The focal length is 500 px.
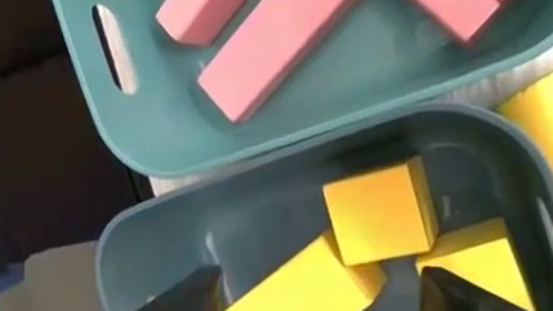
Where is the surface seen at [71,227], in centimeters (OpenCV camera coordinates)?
(-18.5, 6.5, 45.1)

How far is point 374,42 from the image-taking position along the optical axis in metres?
0.186

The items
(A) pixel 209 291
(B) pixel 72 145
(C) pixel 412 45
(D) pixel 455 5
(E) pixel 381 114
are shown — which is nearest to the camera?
(A) pixel 209 291

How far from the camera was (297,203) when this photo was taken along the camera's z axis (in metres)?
0.206

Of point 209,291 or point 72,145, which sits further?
point 72,145

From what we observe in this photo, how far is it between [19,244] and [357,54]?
39.2 centimetres

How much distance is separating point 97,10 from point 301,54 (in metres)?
0.075

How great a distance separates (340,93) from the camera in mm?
194

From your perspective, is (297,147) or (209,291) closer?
(209,291)

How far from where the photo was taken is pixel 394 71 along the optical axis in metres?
0.183

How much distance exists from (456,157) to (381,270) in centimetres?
5.1

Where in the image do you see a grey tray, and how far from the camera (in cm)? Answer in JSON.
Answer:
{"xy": [145, 256], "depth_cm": 19.3}

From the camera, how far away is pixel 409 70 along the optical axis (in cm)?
18.0

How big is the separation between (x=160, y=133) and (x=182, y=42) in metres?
0.040

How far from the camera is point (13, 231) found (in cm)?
44.6

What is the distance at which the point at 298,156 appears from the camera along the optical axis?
0.178m

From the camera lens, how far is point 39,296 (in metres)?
1.048

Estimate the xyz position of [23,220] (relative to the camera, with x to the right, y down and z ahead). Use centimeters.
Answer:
(-22.4, 5.8, 44.3)
